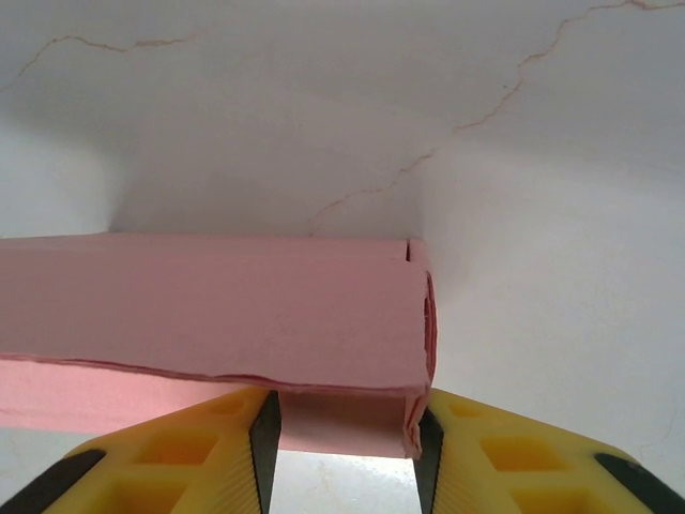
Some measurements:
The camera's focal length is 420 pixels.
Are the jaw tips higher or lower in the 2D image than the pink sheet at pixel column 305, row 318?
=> lower
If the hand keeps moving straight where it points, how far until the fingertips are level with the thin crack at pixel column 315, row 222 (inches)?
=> 4.4 inches
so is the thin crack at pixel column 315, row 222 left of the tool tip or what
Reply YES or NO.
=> YES
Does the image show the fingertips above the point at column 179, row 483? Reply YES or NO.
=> YES
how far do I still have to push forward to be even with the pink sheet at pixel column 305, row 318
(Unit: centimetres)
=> 1.4 centimetres
